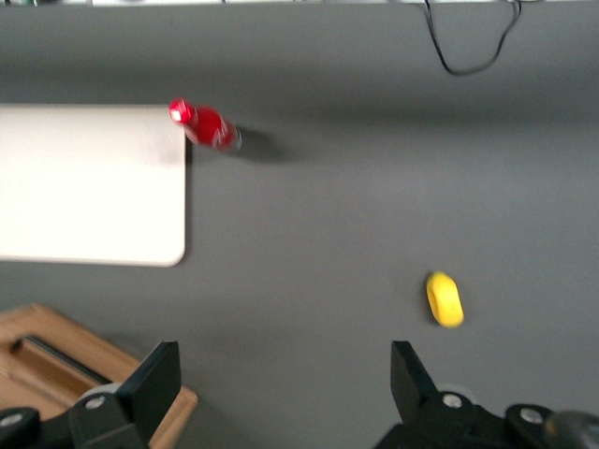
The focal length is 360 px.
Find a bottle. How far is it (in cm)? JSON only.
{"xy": [207, 128], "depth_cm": 47.5}
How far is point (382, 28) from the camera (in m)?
0.579
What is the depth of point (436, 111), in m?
0.583
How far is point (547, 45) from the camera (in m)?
0.567
